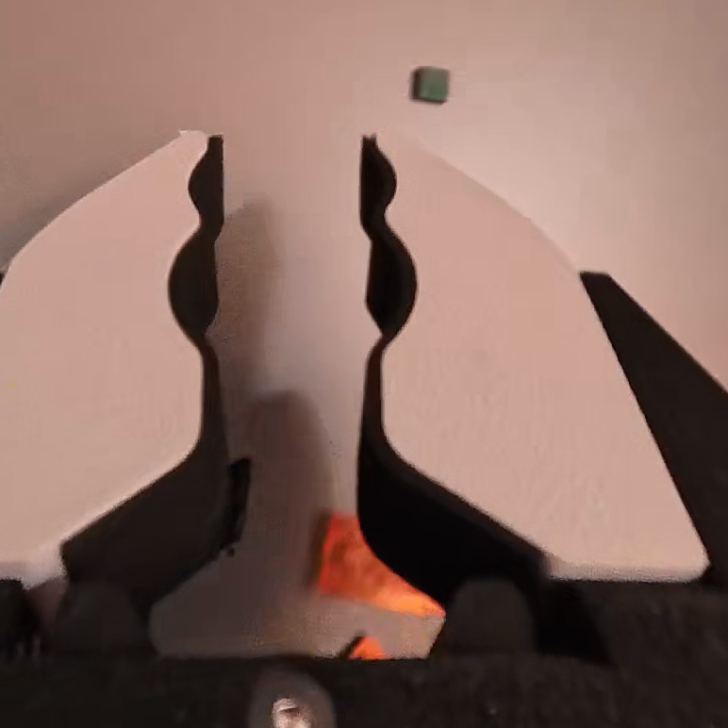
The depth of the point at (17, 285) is 9 cm.
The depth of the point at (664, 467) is 8 cm.
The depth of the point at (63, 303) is 9 cm.
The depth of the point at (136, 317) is 9 cm.
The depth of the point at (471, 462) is 8 cm.
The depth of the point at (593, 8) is 19 cm.
